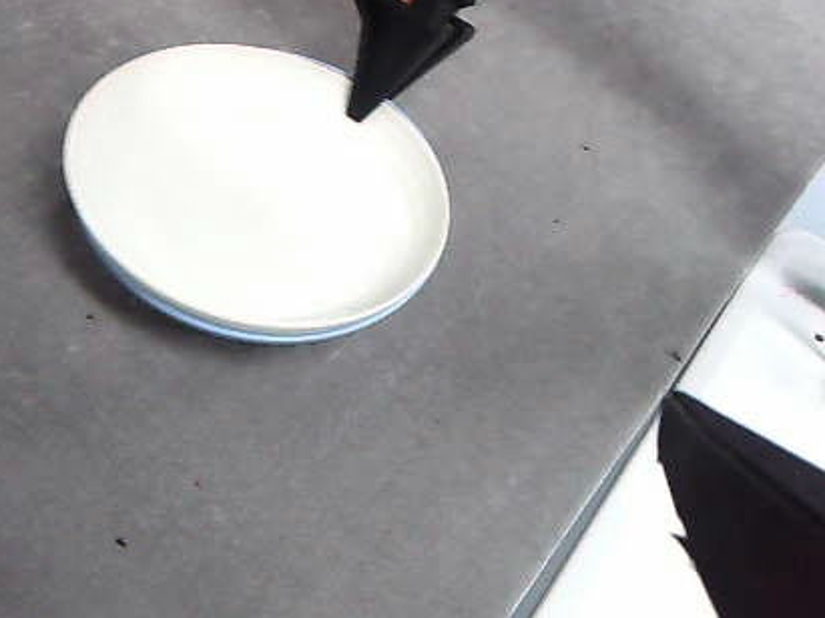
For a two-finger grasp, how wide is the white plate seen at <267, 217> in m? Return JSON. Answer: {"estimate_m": 0.213}
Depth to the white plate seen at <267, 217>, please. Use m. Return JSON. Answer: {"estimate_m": 0.518}
